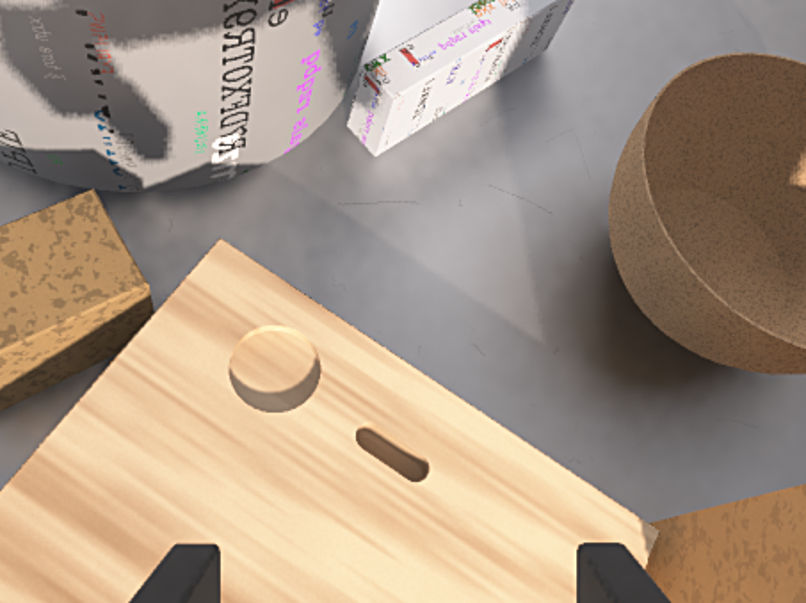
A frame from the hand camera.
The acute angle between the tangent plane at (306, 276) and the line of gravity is 90°.
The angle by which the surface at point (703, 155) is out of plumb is 33°.
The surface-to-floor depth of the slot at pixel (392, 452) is 1 centimeter.
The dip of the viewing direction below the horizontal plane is 64°.
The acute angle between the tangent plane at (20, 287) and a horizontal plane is 0°.
